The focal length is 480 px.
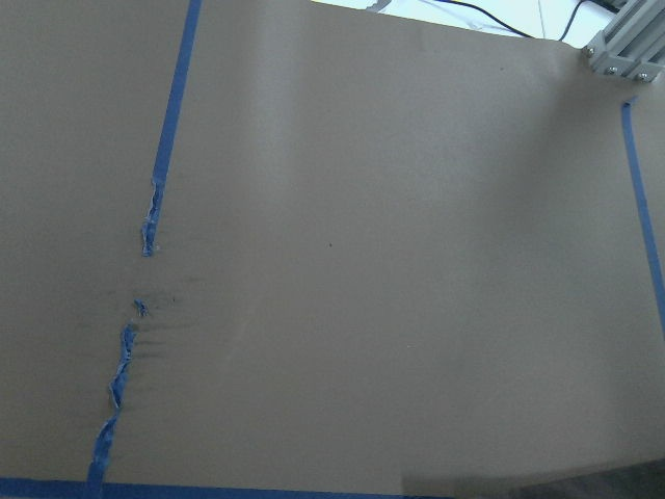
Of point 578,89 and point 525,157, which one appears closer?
point 525,157

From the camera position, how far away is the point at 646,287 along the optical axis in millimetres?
386

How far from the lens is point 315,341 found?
32.6cm

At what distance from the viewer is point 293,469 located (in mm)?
295

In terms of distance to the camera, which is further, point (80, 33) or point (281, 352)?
point (80, 33)

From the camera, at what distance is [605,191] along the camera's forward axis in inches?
16.29

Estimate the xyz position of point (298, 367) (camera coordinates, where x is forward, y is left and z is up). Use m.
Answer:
(0.318, 0.023, -0.076)

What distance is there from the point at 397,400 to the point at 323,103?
23.9 cm

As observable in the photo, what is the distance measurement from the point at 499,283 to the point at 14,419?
0.331 meters

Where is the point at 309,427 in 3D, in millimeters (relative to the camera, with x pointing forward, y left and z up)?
(305, 15, -111)

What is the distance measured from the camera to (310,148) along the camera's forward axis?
1.245 ft

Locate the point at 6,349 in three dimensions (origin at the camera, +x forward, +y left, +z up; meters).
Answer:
(0.292, 0.198, -0.059)

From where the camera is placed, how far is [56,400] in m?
0.287

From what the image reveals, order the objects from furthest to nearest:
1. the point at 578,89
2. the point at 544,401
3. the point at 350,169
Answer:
the point at 578,89 → the point at 350,169 → the point at 544,401

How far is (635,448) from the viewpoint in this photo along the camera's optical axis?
336 millimetres

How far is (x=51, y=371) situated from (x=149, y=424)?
6.8 cm

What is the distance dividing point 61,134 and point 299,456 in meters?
0.279

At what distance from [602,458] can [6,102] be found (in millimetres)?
490

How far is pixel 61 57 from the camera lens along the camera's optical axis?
370mm

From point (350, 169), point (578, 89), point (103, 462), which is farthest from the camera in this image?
point (578, 89)

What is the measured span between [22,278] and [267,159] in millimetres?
183

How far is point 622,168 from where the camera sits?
16.79 inches
